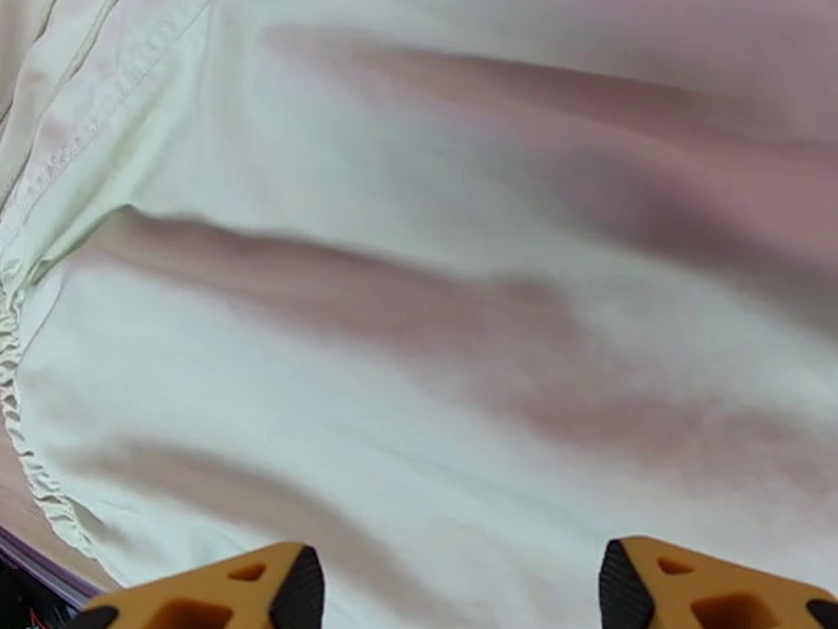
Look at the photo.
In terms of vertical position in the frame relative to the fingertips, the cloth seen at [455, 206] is further up.
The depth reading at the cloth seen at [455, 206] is 17cm.
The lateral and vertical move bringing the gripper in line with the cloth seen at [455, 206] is 0cm to the left and 2cm up.
